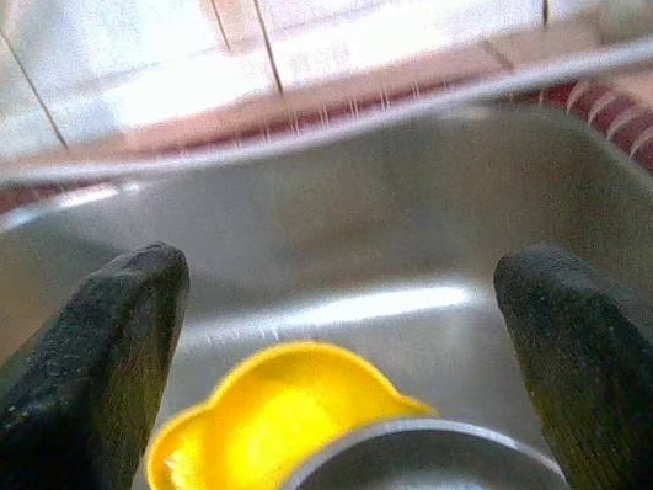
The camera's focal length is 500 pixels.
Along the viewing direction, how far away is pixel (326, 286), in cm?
Estimated at 35.8 centimetres.
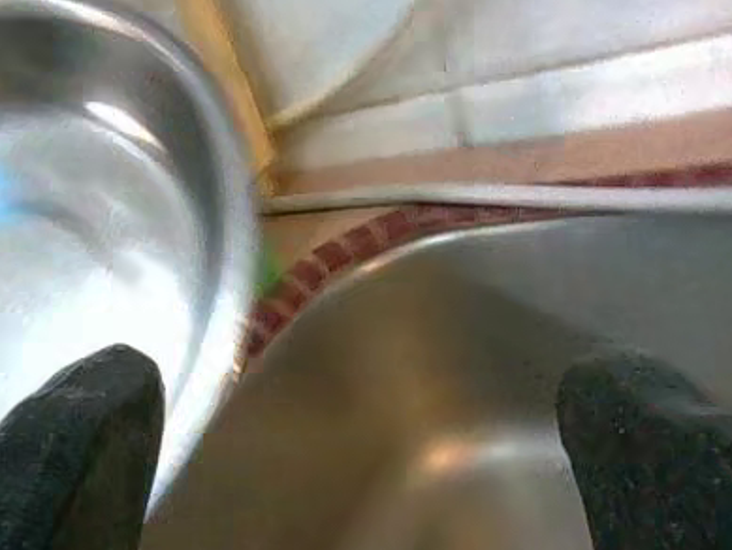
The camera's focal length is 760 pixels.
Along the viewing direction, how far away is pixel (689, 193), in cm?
Estimated at 33.4 centimetres.
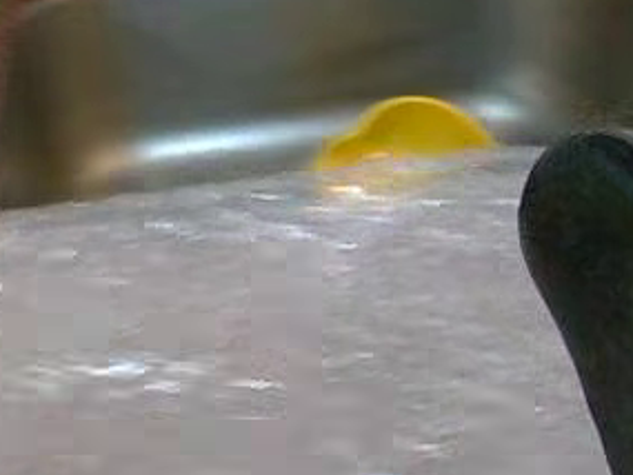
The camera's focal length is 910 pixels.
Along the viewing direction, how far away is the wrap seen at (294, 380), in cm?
Estimated at 22.4 centimetres.
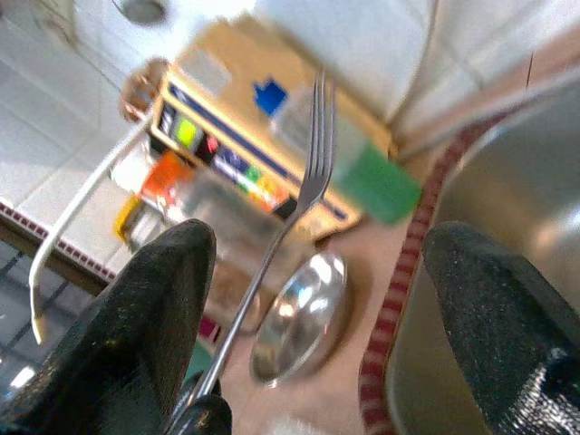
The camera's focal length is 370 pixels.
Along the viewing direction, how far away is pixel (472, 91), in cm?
Estimated at 42.5 centimetres.
